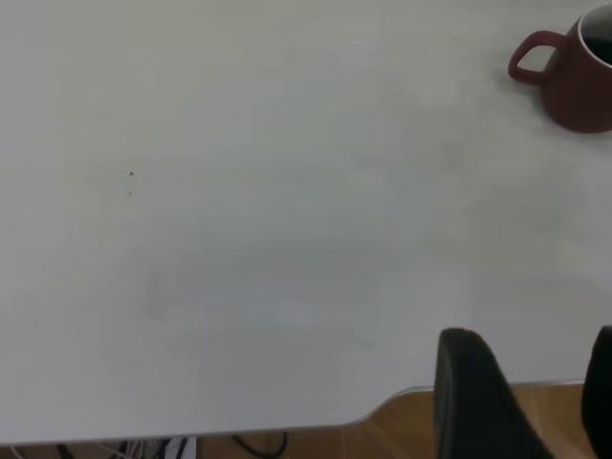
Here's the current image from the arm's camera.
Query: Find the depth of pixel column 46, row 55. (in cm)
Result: Pixel column 46, row 55 sits about 61.1 cm away.
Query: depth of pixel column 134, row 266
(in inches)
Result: The depth is 20.1 in.
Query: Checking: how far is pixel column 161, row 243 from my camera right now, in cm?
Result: Its depth is about 51.9 cm.
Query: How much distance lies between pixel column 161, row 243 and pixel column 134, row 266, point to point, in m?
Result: That's roughly 0.030 m.
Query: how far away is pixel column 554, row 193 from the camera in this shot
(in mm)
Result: I'd estimate 538 mm.
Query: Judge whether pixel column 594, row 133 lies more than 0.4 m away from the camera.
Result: Yes
